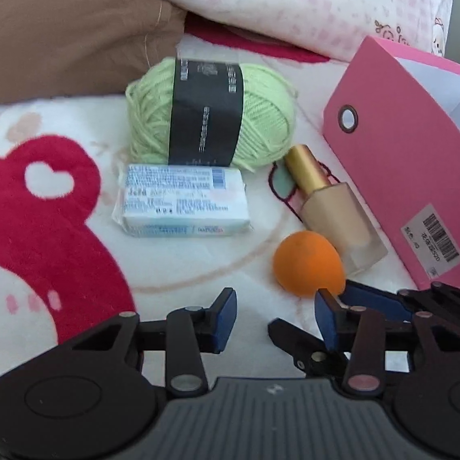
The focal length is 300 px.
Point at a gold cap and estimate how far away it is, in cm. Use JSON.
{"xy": [305, 169], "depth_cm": 23.1}
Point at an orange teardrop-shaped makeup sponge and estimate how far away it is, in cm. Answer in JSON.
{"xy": [307, 264], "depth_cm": 17.5}
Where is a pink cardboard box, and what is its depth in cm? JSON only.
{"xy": [458, 182], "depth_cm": 17.4}
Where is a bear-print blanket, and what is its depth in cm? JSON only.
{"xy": [39, 262], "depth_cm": 14.0}
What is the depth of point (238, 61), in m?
0.290
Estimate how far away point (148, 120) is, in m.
0.164
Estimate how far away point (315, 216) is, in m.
0.216
